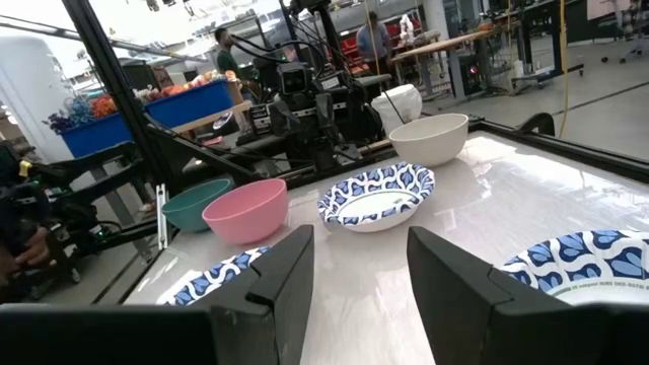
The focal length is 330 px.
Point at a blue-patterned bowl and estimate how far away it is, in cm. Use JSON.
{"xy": [372, 201], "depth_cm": 53.0}
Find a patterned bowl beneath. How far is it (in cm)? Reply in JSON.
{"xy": [201, 285], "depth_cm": 38.4}
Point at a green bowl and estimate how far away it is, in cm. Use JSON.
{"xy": [184, 216], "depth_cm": 64.3}
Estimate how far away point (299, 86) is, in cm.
60.4
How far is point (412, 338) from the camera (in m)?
0.277
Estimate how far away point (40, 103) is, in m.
2.774
